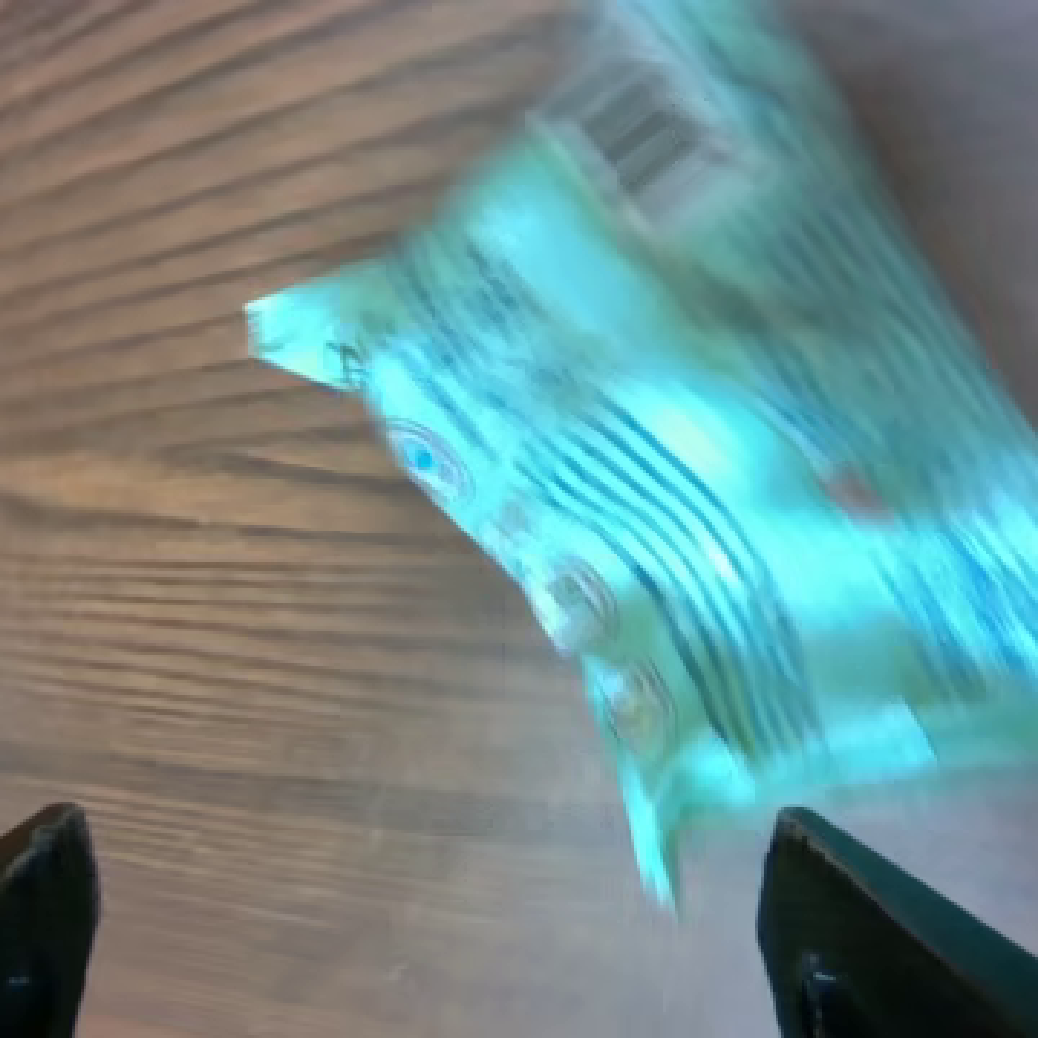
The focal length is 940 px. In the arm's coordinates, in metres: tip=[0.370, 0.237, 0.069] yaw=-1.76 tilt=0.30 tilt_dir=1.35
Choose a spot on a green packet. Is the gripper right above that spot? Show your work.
Green packet: pixel (800, 413)
Where the gripper would land: (555, 547)
Gap right in the image ≈ 0.034 m
Gap up in the image ≈ 0.033 m
Image right, in the arm's axes = (cos(yaw), sin(yaw)) = (cos(-1.76), sin(-1.76)) = (-0.188, -0.982)
Image up, in the arm's axes = (-sin(yaw), cos(yaw)) = (0.982, -0.188)
Move = gap right × image right + gap up × image up = 0.034 × (-0.188, -0.982) + 0.033 × (0.982, -0.188) = (0.026, -0.040) m
Target = tip + move = (0.370, 0.237) + (0.026, -0.040) = (0.396, 0.197) m
Length of the move = √(0.026² + (-0.040)²) = 0.048 m
Lined up (within 0.02 m)? 0.048 ≥ 0.02, so no
